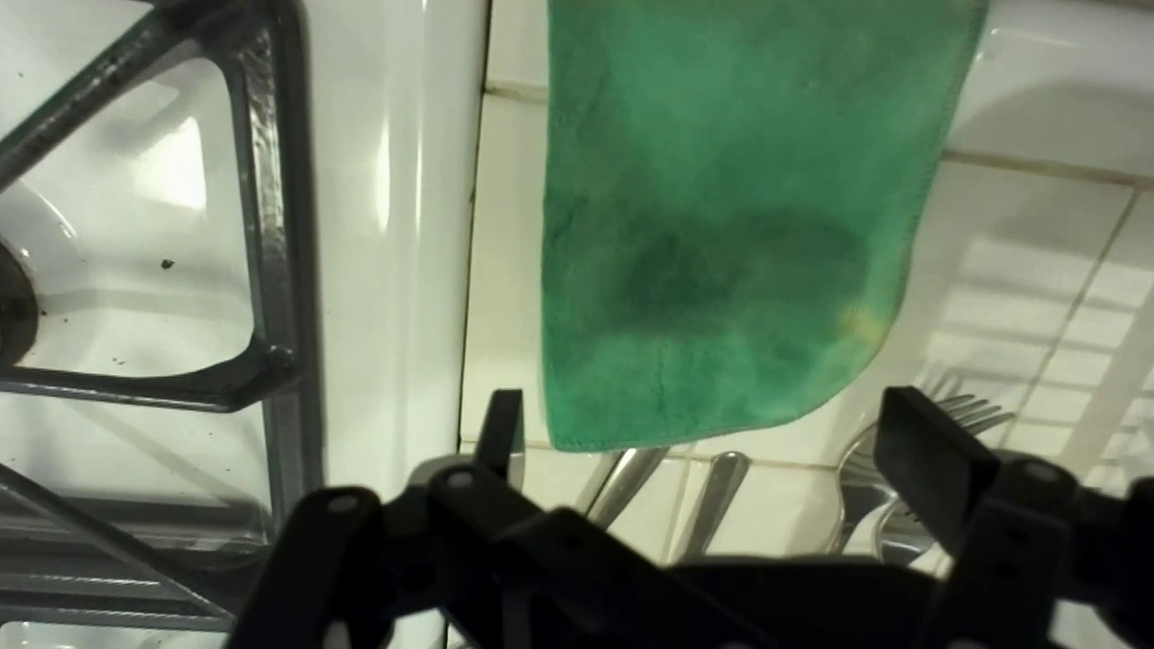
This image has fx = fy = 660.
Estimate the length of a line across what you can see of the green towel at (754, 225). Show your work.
Real size: about 10.7 cm
Opposite edges: (544, 225), (916, 225)
Size in pixels = 916 - 544 = 372 px
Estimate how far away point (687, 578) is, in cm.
9.1
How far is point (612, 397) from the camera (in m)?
0.204
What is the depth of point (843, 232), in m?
0.186
